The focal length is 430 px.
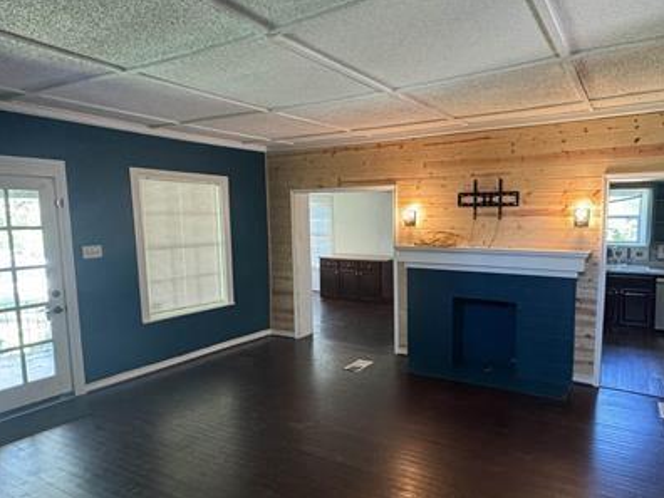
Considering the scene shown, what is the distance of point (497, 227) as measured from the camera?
441cm

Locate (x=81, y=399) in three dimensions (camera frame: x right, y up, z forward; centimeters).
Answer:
(-229, -143, 445)

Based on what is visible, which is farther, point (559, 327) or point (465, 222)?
point (465, 222)

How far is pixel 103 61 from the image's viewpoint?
9.23ft

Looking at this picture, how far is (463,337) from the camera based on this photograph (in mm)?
4552

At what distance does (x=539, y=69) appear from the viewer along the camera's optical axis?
8.46ft

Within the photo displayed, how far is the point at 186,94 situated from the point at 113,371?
3.00 m

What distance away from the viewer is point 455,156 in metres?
4.66

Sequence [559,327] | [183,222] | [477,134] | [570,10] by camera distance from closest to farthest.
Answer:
[570,10], [559,327], [477,134], [183,222]

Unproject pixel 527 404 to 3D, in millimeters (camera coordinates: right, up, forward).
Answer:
(1810, -1436, 3660)

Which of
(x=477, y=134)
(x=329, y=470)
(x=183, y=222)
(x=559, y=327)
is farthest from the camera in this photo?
(x=183, y=222)

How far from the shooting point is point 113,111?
166 inches

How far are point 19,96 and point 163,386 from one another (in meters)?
2.80

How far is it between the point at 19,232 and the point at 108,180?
899mm

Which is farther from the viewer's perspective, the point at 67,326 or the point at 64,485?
the point at 67,326

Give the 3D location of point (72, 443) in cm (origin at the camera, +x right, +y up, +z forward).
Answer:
(-190, -148, 359)

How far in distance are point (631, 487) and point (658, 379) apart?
2.08m

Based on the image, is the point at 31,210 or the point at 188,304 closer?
the point at 31,210

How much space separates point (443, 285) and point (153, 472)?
294cm

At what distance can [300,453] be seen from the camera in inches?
124

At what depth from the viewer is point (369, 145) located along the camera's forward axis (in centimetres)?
532

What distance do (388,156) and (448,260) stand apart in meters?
1.58

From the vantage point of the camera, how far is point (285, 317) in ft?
20.9
